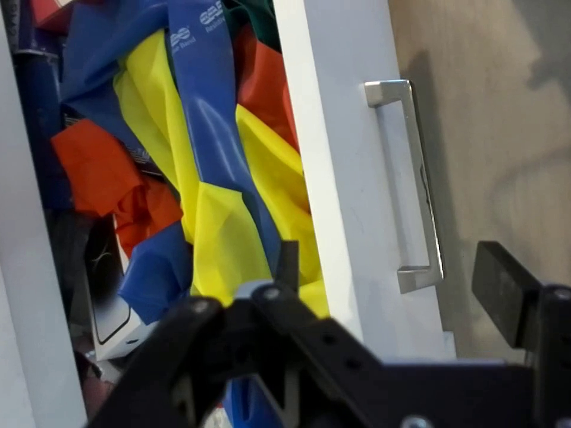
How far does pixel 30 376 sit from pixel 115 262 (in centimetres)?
12.7

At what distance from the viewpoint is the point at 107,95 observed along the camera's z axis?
1.484ft

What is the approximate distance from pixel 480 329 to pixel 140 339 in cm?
87.8

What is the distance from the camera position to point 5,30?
0.451 meters

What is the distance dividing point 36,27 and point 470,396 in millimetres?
543

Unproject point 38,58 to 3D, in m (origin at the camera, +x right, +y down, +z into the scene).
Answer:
(-0.262, -0.166, 0.477)

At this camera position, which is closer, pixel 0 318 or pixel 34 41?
pixel 0 318

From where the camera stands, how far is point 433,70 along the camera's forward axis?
3.369 feet

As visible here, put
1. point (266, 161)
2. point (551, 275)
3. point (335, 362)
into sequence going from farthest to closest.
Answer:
1. point (551, 275)
2. point (266, 161)
3. point (335, 362)

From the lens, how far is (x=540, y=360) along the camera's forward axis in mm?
86

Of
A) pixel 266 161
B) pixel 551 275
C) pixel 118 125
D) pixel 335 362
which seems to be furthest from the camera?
pixel 551 275

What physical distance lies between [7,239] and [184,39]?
0.230m

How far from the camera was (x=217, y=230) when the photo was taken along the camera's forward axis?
0.353 m

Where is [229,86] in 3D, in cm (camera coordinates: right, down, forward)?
(-4.5, -10.4, 35.8)

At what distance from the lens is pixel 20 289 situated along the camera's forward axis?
393mm

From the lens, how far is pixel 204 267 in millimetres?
358

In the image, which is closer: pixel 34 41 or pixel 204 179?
pixel 204 179

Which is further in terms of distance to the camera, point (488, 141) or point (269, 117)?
point (488, 141)

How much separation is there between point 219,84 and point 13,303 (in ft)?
0.847

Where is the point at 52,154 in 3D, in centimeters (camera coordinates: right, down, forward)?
(-24.5, -6.3, 47.3)

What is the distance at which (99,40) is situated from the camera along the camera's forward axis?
42.7 centimetres

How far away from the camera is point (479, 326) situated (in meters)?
1.053

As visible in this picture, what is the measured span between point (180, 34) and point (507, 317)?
0.326 metres
